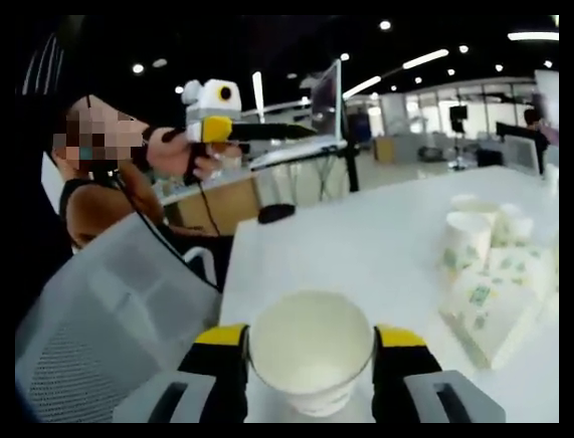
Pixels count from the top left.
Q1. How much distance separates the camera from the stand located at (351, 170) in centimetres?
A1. 71.5

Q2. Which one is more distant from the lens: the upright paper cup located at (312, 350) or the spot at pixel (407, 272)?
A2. spot at pixel (407, 272)

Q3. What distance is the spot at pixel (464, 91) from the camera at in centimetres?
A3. 305.3

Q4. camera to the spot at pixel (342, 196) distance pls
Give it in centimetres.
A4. 59.8

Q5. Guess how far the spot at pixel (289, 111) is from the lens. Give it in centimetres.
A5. 547.6

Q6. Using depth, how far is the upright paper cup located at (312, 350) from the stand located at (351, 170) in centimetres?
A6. 70.8

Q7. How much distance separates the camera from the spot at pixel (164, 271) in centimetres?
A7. 24.0

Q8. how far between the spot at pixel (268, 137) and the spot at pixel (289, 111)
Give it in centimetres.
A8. 594.1

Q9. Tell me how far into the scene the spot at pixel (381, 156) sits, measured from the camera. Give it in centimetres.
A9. 473.9

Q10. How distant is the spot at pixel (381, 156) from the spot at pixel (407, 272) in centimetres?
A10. 525.2

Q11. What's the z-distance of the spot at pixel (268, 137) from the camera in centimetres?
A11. 30.6

